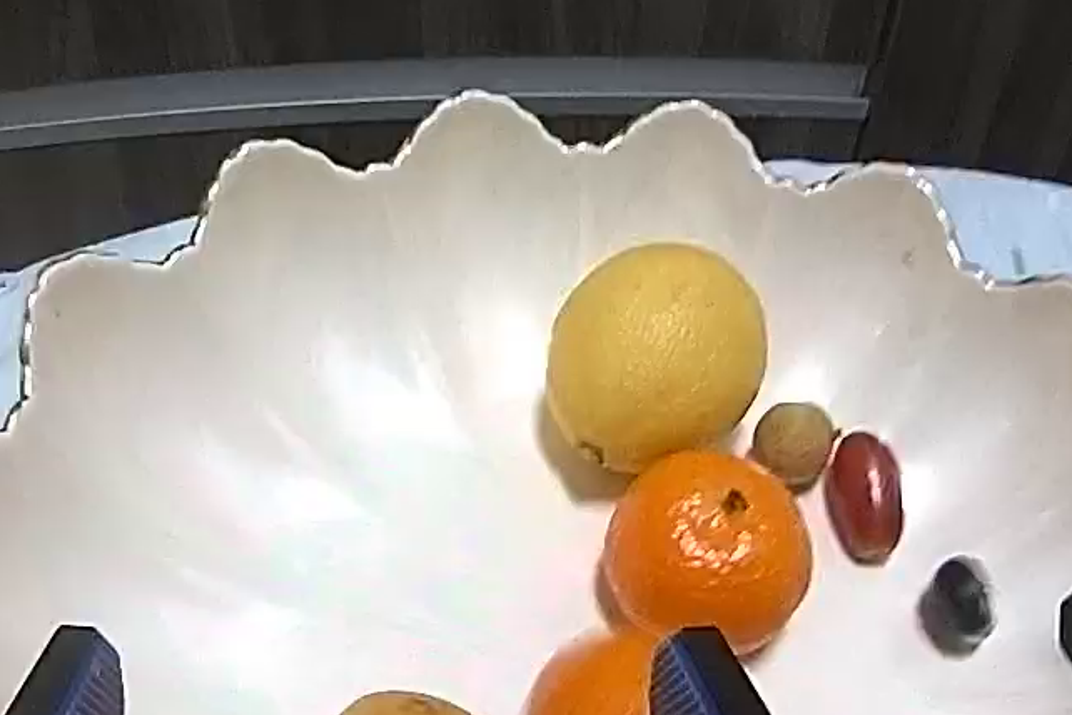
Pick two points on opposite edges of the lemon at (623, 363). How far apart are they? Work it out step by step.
Real span: about 5.7 cm
Opposite edges: (546, 392), (762, 311)
Span in the image = sqrt((762 - 546)^2 + (392 - 311)^2) = 231 px
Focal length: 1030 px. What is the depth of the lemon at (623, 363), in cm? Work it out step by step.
Distance = focal length * real span / span in the image = 1030 * 5.7 / 231 = 25.4 cm
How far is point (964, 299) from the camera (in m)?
0.244
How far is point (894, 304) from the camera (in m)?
0.256
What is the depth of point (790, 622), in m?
0.231
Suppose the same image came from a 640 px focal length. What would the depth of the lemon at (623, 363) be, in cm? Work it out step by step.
Distance = focal length * real span / span in the image = 640 * 5.7 / 231 = 15.8 cm
